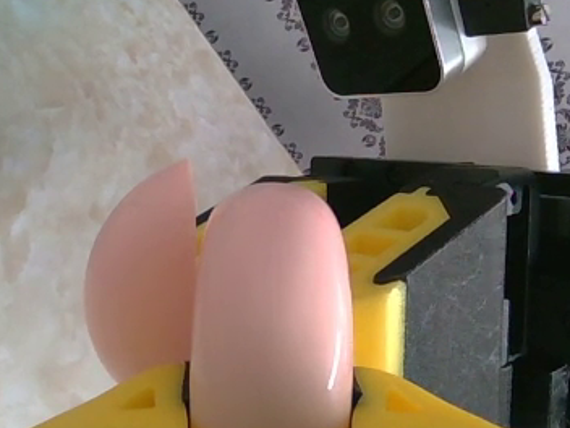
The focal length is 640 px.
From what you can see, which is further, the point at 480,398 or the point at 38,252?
the point at 38,252

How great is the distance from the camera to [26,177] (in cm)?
33.5

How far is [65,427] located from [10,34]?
0.347m

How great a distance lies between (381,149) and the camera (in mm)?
658

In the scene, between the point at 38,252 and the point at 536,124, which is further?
the point at 38,252

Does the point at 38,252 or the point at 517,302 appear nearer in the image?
the point at 517,302

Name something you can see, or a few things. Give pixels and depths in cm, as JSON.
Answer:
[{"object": "pink charging case", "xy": [267, 316], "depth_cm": 7.6}]

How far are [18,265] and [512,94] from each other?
0.805ft

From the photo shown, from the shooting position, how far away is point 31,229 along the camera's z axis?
32.4 centimetres

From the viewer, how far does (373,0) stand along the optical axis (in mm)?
156

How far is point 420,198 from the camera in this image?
13.9cm

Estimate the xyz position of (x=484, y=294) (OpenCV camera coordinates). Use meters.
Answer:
(0.040, 0.016, 0.128)

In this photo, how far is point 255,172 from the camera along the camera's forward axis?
1.750ft

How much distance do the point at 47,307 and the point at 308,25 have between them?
0.211 metres

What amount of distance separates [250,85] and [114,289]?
22.57 inches

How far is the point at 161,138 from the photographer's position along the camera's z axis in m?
0.448

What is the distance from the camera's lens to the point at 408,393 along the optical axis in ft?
0.283

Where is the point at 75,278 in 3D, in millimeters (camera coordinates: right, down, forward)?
(-111, 34, 335)
